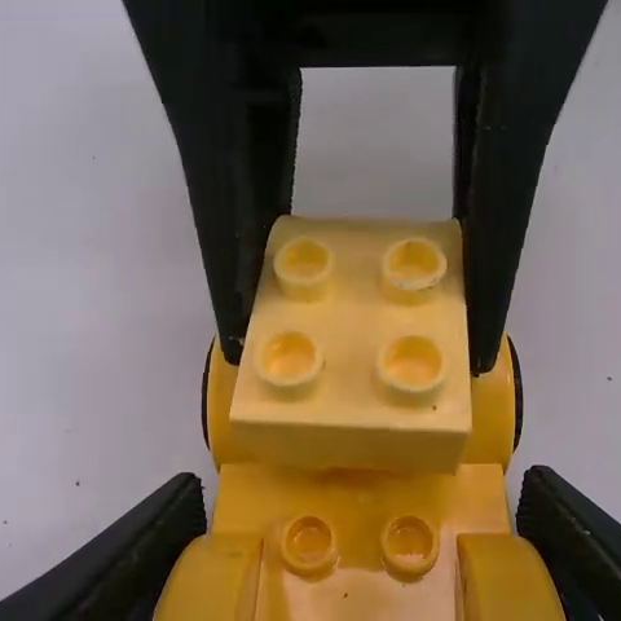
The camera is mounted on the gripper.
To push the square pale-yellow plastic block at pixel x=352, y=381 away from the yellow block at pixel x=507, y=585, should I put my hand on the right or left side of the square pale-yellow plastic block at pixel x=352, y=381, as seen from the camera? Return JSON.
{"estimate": "right"}
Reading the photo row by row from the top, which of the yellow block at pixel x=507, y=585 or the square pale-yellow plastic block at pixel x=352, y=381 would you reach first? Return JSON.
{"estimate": "the square pale-yellow plastic block"}
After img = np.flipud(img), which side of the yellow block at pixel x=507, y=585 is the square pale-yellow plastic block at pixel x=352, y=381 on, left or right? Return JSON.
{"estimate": "left"}
